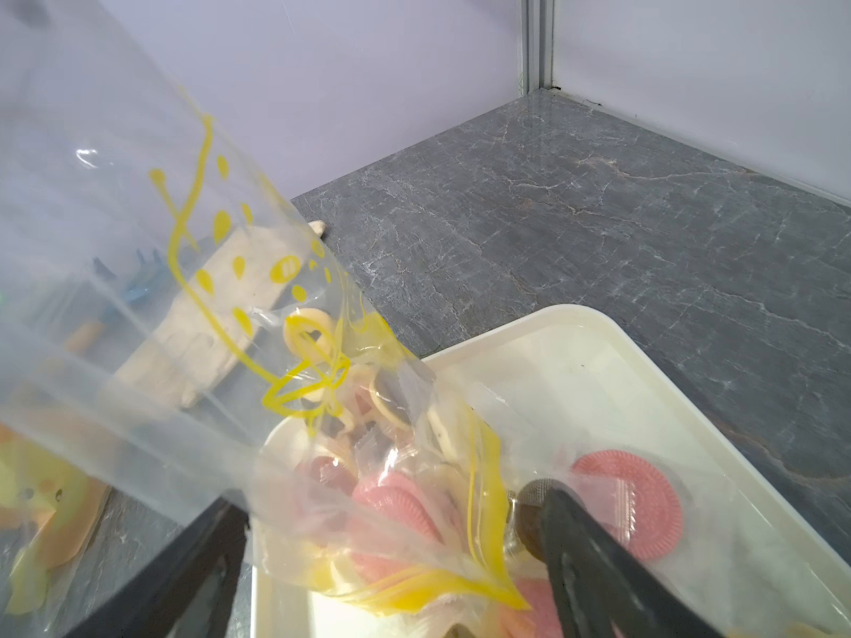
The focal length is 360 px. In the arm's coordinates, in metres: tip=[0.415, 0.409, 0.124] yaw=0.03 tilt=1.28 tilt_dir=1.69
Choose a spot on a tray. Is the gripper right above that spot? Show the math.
Tray: pixel (562, 364)
Where the gripper would land: (452, 597)
Offset right in the image ≈ 0.081 m
Offset up in the image ≈ 0.104 m
Image right, in the arm's axes = (cos(yaw), sin(yaw)) = (cos(0.03), sin(0.03)) = (1.000, 0.030)
Image up, in the arm's axes = (-sin(yaw), cos(yaw)) = (-0.030, 1.000)
Move = offset right × image right + offset up × image up = 0.081 × (1.000, 0.030) + 0.104 × (-0.030, 1.000) = (0.078, 0.106) m
Target = tip + move = (0.415, 0.409) + (0.078, 0.106) = (0.493, 0.515) m
Length of the move = √(0.078² + 0.106²) = 0.132 m
Lined up (within 0.02 m)? 0.132 ≥ 0.02, so no
